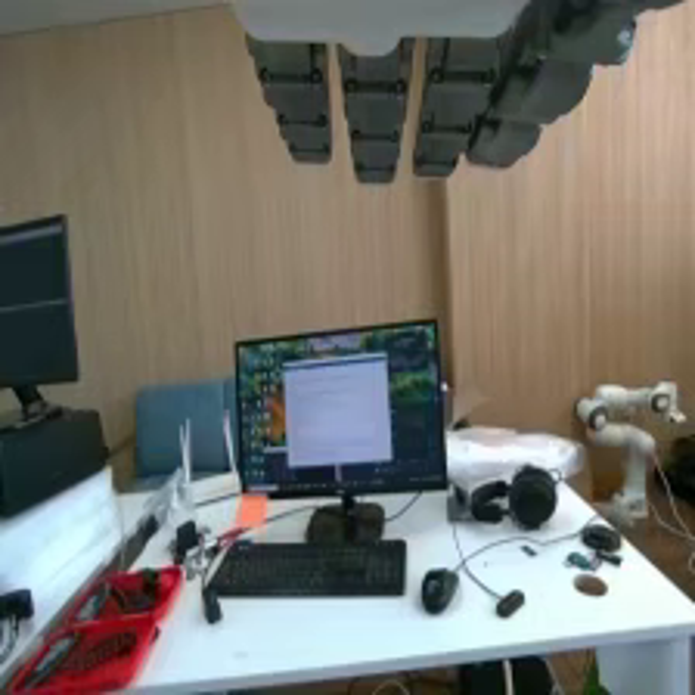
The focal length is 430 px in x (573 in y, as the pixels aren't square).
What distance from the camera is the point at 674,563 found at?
2116 mm

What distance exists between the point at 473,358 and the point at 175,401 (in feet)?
5.997

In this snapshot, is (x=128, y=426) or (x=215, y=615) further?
(x=128, y=426)

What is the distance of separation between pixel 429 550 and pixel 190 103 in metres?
2.682

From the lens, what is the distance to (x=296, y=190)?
279.2 cm

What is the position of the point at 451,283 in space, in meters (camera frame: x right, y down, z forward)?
(0.599, -0.282, 2.560)

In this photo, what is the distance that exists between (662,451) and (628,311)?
29.19 inches

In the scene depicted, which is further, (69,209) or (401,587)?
(69,209)

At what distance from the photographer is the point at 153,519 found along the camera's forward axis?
1.333 m

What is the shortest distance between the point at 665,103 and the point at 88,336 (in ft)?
12.773

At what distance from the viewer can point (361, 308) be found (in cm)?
283.8

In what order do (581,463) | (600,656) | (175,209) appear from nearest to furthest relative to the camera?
(600,656)
(581,463)
(175,209)

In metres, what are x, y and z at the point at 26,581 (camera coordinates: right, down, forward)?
(-0.773, 0.422, 1.003)

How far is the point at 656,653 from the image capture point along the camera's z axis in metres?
0.739

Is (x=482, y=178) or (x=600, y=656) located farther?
(x=482, y=178)

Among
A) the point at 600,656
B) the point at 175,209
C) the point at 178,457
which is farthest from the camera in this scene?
the point at 175,209

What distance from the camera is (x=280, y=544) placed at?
1049 mm

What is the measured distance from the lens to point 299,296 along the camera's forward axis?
111.86 inches

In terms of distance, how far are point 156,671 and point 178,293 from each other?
2.374 meters

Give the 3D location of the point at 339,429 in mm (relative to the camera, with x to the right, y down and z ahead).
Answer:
(-31, 160, 1085)

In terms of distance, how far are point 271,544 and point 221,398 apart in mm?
1652

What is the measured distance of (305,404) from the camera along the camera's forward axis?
43.32 inches

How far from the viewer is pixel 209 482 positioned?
1461 millimetres
